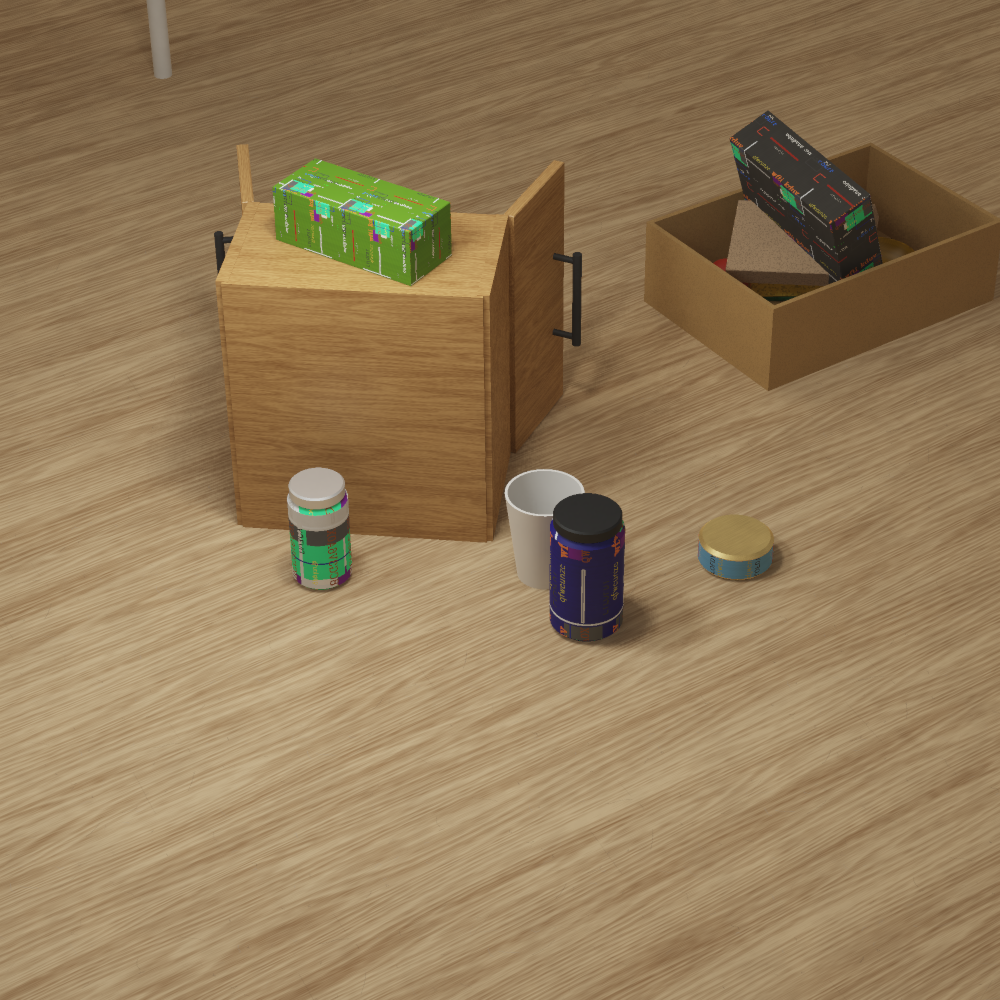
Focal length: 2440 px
**Of the box seen at (807, 197) and the jar seen at (587, 567), which sits deeper in the scene? Tell me briefly.**
Probably the box.

**Of pixel (715, 22) and the can seen at (735, 547), which sits deeper in the scene? Tell me briefly.**
Probably pixel (715, 22).

**Of the cup seen at (536, 520) and pixel (947, 219), which sits deeper in the scene? Tell me briefly.**
Probably pixel (947, 219).

